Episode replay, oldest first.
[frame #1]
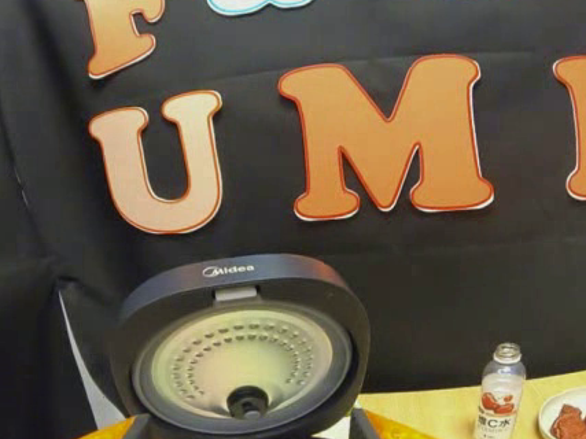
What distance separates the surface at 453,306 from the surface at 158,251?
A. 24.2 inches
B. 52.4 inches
A
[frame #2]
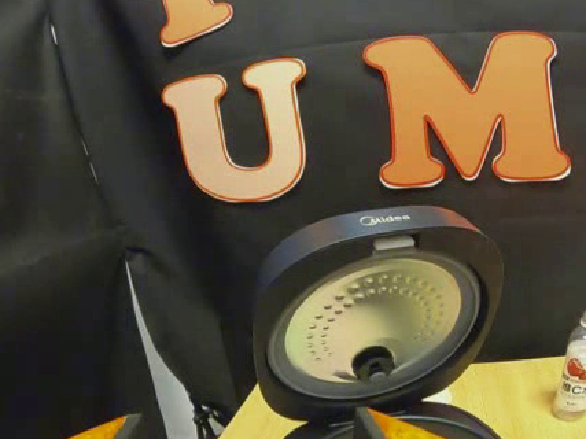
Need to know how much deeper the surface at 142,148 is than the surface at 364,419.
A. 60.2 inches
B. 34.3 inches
B
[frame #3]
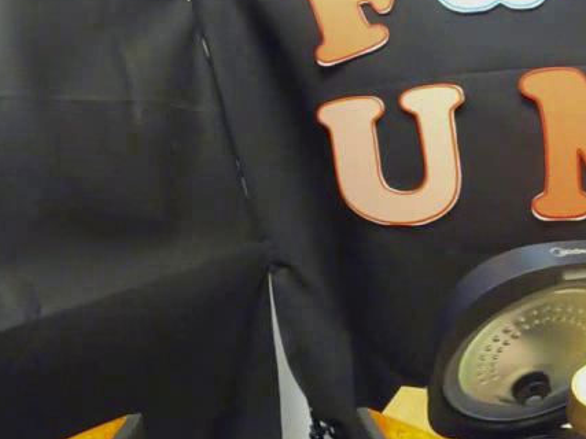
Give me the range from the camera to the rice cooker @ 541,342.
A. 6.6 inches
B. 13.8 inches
B
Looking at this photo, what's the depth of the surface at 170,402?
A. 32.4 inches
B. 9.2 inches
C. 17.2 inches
A
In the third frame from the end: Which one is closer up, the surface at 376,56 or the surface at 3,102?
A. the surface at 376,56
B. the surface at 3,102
A
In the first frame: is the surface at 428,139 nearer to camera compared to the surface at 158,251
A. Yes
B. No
A
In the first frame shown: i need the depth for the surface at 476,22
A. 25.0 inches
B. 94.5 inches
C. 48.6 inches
A
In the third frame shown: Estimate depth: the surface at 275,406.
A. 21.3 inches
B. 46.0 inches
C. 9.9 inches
B
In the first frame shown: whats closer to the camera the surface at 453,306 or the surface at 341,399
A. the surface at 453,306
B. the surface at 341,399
B
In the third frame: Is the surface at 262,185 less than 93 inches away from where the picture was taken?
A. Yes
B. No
A
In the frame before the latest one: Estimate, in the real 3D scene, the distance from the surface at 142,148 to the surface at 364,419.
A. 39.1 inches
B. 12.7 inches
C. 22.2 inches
A
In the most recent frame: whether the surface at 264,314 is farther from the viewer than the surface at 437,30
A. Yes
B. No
A
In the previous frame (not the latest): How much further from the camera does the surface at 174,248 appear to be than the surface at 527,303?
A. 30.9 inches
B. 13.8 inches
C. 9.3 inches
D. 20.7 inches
B
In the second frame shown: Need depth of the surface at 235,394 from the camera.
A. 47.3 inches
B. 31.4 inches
A
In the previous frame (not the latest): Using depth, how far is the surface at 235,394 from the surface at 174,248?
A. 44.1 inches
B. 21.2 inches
B
